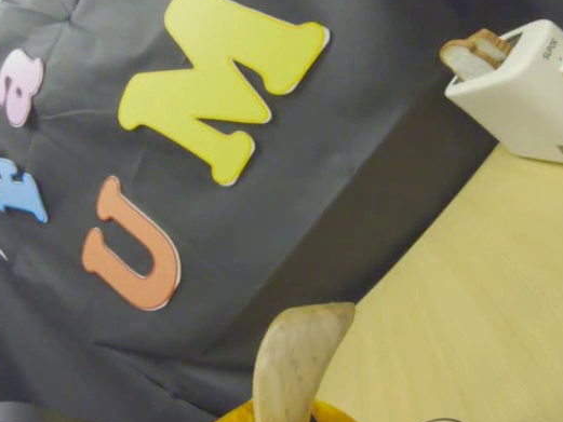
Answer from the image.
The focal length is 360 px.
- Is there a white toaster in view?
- yes
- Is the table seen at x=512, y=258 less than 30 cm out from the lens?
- no
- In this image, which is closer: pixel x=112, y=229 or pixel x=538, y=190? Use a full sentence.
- Between pixel x=538, y=190 and pixel x=112, y=229, the nearer to the camera turns out to be pixel x=538, y=190.
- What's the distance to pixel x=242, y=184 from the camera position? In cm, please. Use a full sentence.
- In camera coordinates, pixel x=242, y=184 has a depth of 66.5 cm.
